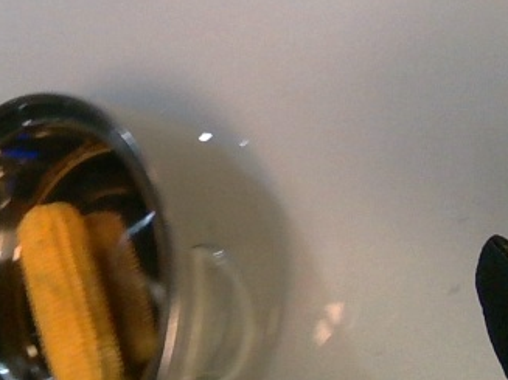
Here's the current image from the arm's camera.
Find the pot and give the pixel.
(x=202, y=247)
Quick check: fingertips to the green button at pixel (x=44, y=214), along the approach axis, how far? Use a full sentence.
This image doesn't seem to have a green button in it.
